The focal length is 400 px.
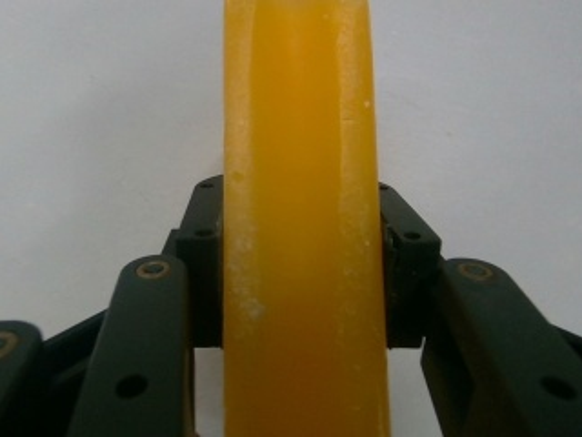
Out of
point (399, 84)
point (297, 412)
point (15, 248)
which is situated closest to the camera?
point (297, 412)

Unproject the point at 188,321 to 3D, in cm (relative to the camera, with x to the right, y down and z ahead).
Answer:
(-1.7, 1.7, 6.4)

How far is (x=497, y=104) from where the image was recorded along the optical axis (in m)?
0.153

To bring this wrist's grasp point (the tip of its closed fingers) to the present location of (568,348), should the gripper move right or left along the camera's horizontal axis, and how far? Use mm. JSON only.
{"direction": "right", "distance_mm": 43}

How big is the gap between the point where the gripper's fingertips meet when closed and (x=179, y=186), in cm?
4.9

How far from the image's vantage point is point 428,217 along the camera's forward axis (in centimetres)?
14.5

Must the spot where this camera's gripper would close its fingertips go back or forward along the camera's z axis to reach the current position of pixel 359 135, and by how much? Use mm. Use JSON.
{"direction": "back", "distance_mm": 25}

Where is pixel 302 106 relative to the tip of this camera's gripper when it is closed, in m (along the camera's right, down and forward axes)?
(0.005, -0.018, -0.026)

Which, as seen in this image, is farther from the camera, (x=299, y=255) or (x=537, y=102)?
(x=537, y=102)

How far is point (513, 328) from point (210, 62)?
0.128 meters

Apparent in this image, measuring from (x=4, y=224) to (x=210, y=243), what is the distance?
98 mm

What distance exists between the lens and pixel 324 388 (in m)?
0.075

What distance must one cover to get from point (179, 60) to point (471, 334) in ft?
0.430

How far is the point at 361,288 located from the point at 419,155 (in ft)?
0.280

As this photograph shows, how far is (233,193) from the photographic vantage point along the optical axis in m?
0.080

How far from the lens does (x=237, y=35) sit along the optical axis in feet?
0.275

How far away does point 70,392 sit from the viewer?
62 mm

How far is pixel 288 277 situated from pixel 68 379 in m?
0.042

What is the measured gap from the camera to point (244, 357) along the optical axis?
0.075 meters

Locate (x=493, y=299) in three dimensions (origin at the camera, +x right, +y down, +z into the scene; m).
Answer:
(0.035, 0.014, 0.070)

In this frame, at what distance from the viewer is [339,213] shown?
0.261 ft

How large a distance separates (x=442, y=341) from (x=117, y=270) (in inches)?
4.14

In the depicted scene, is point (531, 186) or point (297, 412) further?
point (531, 186)

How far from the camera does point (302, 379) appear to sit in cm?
7.5

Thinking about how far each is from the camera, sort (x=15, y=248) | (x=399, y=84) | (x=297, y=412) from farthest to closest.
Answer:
1. (x=399, y=84)
2. (x=15, y=248)
3. (x=297, y=412)

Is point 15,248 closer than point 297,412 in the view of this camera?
No

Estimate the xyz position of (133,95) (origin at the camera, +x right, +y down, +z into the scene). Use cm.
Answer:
(-5.8, -4.5, 14.1)
